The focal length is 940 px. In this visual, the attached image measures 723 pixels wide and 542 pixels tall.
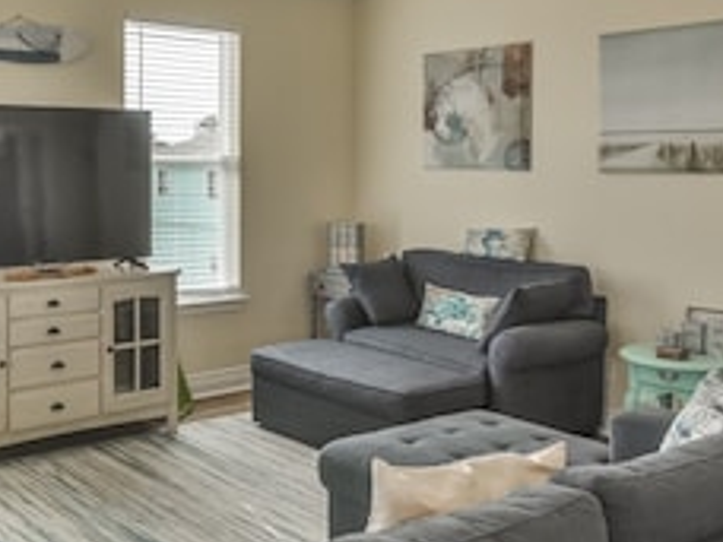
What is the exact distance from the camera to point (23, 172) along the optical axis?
172 inches

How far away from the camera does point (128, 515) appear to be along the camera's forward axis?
3756 millimetres

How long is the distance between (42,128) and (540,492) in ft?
11.1

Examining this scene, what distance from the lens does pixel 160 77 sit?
5.23m

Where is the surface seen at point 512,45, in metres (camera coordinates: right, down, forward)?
(0.80, -1.27, 5.43)

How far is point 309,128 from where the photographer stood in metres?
6.01

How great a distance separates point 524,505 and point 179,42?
4.15m

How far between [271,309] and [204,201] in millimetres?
819

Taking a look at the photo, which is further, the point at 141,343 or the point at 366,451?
the point at 141,343

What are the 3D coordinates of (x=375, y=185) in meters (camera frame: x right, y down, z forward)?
(0.06, -0.56, 6.20)

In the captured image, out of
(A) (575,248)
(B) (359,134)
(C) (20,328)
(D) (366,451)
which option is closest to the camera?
(D) (366,451)

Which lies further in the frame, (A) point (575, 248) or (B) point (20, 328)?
(A) point (575, 248)

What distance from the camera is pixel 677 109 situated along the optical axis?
488cm

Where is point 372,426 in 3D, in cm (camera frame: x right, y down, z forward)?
(1, 68, 443)

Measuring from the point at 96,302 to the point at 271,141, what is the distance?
1775mm

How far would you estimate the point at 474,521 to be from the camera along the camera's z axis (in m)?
1.69

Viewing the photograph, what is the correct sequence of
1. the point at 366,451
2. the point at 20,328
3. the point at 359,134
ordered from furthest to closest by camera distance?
the point at 359,134
the point at 20,328
the point at 366,451

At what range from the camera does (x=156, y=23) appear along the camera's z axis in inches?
202

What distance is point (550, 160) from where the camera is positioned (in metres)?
5.36

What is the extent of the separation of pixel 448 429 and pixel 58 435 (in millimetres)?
2049

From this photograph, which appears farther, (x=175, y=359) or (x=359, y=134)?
(x=359, y=134)

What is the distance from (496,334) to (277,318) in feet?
5.51

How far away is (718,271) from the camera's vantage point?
488cm
